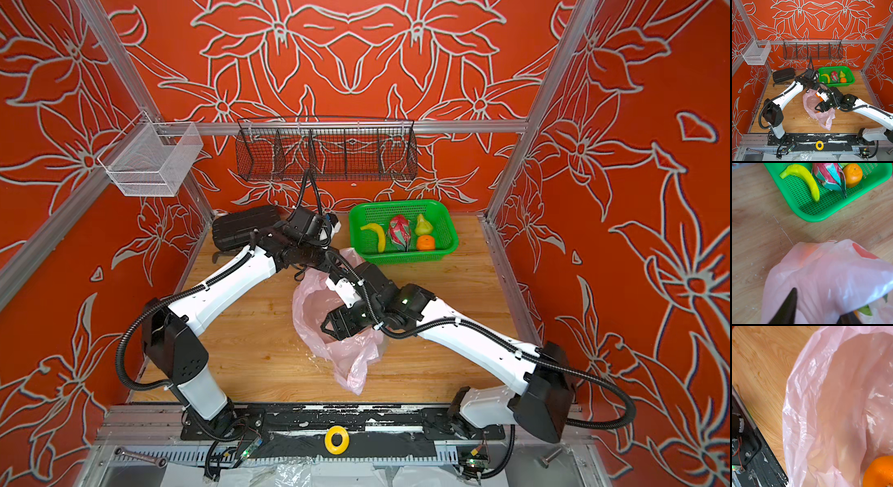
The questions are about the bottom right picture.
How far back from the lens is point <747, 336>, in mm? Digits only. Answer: 500
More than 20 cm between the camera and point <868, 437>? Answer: yes
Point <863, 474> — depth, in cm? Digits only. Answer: 26.0
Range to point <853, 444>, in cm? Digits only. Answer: 27.7
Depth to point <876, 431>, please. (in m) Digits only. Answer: 0.265
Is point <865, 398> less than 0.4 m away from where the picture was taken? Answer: yes
